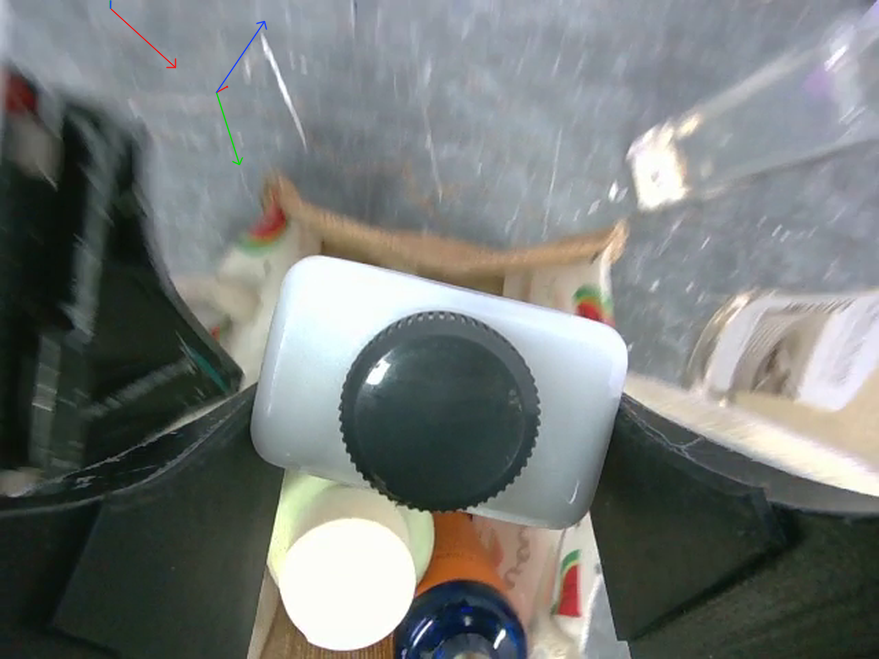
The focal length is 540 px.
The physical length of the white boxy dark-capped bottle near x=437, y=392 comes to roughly 7 cm.
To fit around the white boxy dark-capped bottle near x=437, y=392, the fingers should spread 4 cm.
